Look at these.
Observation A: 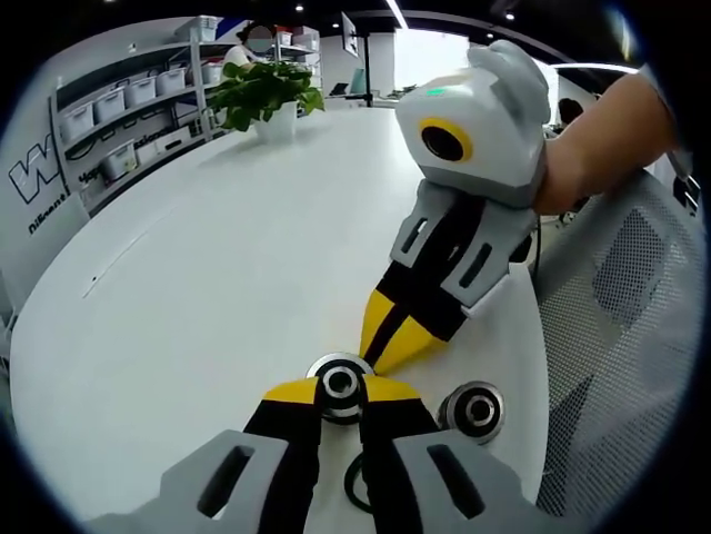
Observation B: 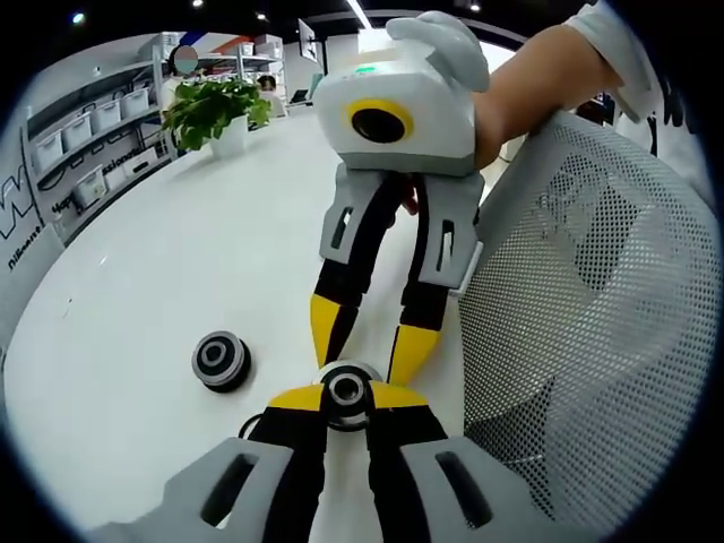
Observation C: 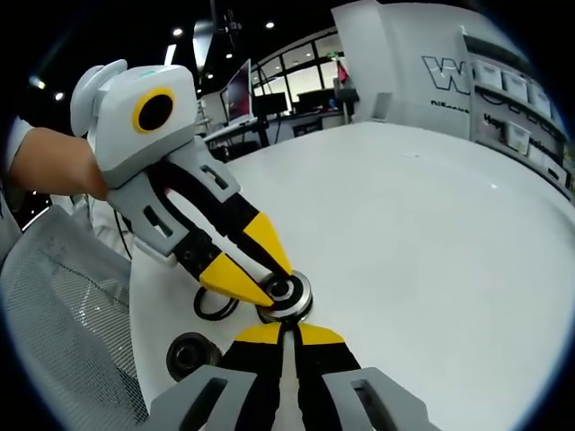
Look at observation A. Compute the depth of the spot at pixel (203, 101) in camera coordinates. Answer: Approx. 147.5cm.
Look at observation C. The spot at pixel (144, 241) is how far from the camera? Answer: Approx. 8.7cm.
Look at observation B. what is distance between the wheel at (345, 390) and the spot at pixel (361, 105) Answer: Approx. 14.4cm.
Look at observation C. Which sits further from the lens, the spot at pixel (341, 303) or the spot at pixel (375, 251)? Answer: The spot at pixel (375, 251).
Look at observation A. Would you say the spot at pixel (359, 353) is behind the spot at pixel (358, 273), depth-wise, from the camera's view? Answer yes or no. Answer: No.
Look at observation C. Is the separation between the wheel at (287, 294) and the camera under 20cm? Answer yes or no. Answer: Yes.
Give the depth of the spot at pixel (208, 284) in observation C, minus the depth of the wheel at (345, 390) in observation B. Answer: -3.1cm.
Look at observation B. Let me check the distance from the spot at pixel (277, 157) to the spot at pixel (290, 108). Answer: Approx. 162.2cm.
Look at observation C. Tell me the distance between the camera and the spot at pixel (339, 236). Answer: Approx. 19.0cm.
